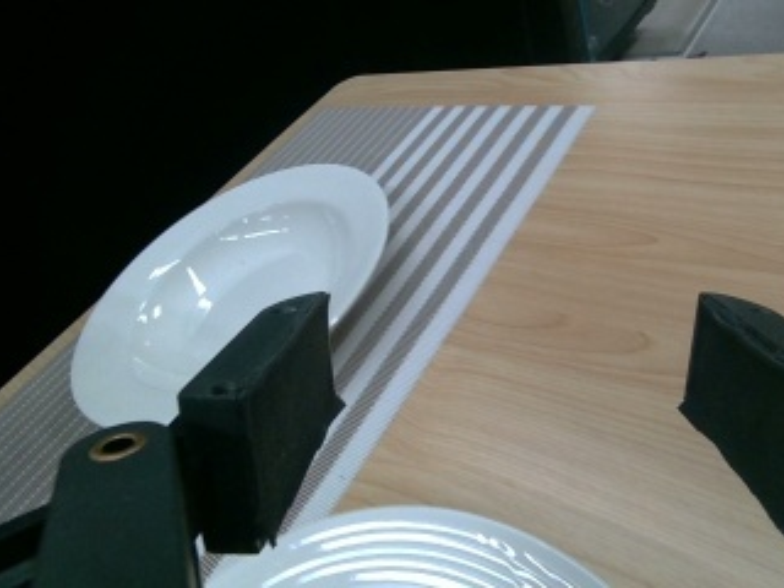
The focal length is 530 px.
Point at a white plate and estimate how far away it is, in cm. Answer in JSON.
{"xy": [282, 238], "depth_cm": 37.3}
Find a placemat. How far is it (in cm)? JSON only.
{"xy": [461, 162], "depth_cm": 38.7}
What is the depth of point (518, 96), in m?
0.427
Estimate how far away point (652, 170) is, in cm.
31.5
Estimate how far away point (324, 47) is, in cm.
113.2
